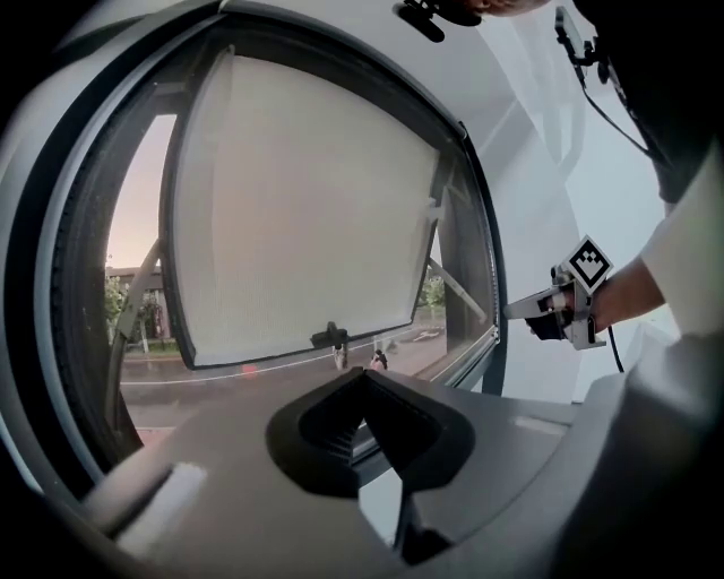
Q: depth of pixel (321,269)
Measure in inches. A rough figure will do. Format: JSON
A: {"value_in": 18}
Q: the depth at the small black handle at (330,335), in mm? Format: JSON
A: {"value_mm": 525}
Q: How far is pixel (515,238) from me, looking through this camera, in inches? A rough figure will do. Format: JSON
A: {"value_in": 18}
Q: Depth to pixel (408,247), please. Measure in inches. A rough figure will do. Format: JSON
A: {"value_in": 25}
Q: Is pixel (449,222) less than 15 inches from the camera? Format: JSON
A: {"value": false}
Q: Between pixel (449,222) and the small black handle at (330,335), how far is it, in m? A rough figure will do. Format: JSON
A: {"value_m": 0.61}
